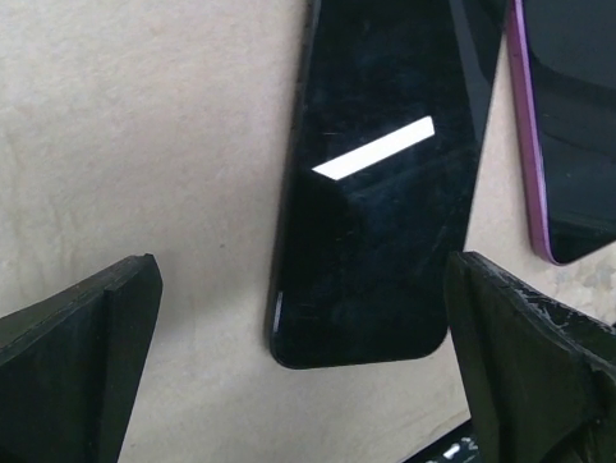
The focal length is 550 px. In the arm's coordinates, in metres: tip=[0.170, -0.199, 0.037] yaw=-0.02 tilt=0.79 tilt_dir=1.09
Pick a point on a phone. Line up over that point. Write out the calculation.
Phone: at (405, 28)
Going straight down, the gripper lands at: (268, 236)
Gap right in the image ≈ 0.044 m
Gap up in the image ≈ 0.066 m
Image right, in the arm's axes = (cos(yaw), sin(yaw)) = (cos(-0.02), sin(-0.02)) = (1.000, -0.020)
Image up, in the arm's axes = (-sin(yaw), cos(yaw)) = (0.020, 1.000)
Move = gap right · image right + gap up · image up = 0.044 · (1.000, -0.020) + 0.066 · (0.020, 1.000) = (0.045, 0.065) m
Goal = tip + move = (0.170, -0.199) + (0.045, 0.065) = (0.215, -0.134) m
Distance to move = √(0.045² + 0.065²) = 0.079 m
Lined up already (within 0.02 m)? 0.079 ≥ 0.02, so no
